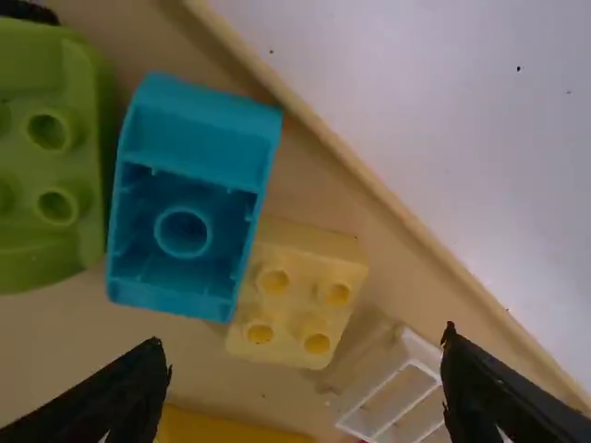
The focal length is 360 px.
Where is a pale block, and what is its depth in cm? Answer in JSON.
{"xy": [300, 294], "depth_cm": 9.5}
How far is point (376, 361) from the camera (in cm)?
12.8
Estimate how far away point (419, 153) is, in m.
0.106
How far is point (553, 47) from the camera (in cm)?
9.6
